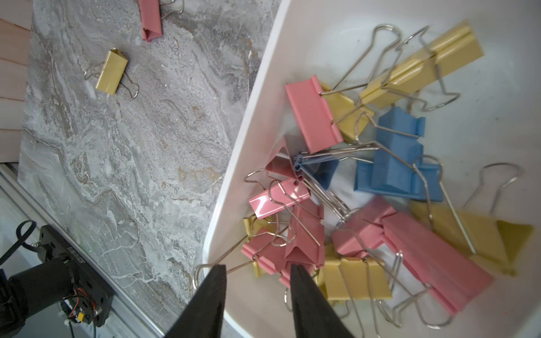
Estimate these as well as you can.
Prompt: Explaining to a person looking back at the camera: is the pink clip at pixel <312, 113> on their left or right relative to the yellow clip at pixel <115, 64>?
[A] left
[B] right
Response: [A]

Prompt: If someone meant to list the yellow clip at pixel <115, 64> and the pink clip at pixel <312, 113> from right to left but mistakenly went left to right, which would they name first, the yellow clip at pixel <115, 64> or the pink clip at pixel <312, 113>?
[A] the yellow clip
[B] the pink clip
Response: [A]

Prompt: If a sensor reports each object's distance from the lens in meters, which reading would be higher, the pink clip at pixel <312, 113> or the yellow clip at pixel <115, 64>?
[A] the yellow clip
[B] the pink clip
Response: [A]

